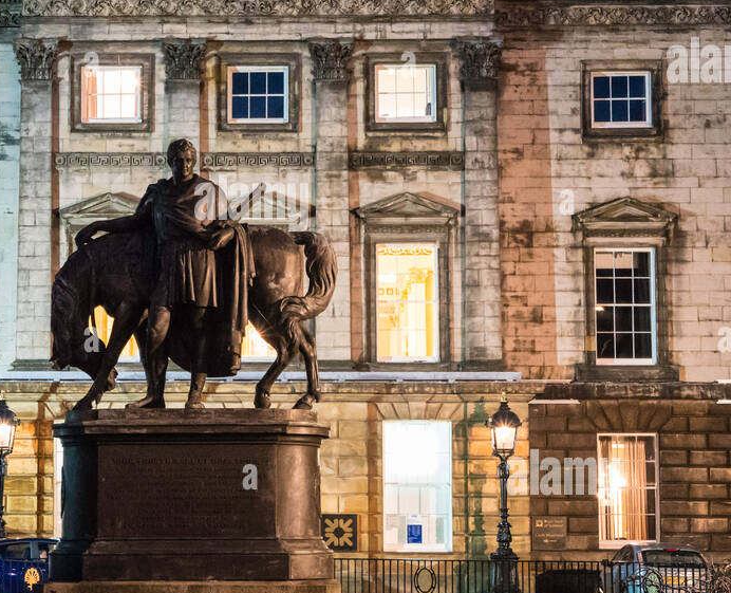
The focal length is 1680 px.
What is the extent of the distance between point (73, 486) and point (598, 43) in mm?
27683

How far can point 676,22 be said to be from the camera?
1693 inches

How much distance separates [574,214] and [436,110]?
170 inches

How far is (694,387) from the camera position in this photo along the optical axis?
42001 millimetres

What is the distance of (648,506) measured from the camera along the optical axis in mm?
42222

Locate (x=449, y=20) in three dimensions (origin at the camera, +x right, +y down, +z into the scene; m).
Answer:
(2.10, -6.89, 41.95)

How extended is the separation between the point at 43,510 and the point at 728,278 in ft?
58.5

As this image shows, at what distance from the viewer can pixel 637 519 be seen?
1662 inches

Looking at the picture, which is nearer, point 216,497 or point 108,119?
point 216,497

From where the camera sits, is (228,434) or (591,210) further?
(591,210)

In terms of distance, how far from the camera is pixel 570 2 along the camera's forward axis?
1688 inches

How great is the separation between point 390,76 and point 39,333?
10923 mm

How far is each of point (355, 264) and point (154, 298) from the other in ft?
76.0

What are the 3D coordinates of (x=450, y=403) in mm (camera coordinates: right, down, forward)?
(2047, 2577, 40846)

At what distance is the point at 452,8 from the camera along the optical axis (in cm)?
4188

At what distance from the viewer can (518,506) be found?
41.0 metres

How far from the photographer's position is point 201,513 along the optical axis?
17723 millimetres

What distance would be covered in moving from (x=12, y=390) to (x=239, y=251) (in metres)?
22.5

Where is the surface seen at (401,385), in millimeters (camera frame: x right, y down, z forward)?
(868, 2129, 40472)

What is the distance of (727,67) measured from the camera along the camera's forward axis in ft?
141

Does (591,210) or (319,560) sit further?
(591,210)
